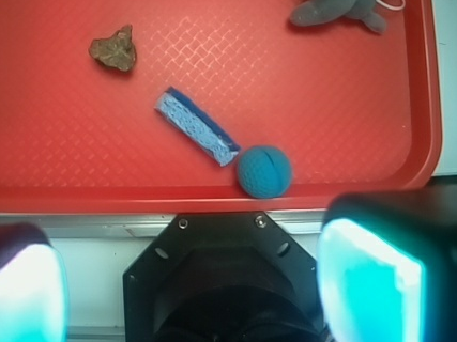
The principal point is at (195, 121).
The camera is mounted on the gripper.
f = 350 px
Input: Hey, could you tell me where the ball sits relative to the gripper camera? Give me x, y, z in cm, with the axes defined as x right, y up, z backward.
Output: [4.9, -3.6, -25.3]
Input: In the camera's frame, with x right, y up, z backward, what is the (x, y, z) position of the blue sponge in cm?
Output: [0.0, -0.3, -25.5]
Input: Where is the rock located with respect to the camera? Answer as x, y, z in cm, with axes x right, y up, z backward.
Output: [-6.0, 5.1, -25.3]
